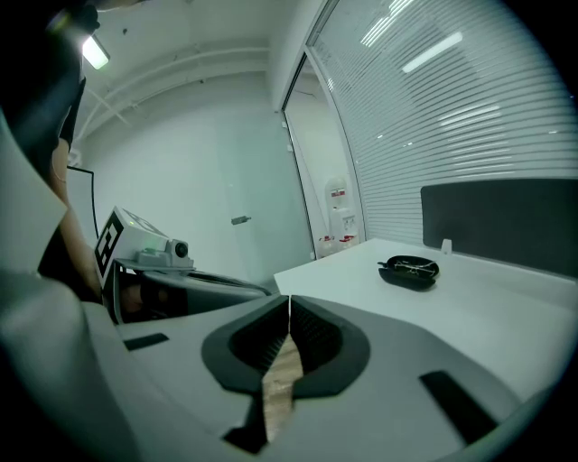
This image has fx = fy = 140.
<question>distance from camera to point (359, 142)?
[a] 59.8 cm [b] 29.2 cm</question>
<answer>a</answer>
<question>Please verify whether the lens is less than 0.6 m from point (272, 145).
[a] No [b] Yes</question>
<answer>a</answer>
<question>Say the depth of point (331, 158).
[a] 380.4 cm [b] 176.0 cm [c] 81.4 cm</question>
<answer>b</answer>
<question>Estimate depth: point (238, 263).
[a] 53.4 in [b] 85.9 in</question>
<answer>a</answer>
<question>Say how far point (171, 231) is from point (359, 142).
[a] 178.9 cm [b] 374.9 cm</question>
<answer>a</answer>
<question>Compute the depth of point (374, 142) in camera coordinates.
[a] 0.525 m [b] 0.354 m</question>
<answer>a</answer>
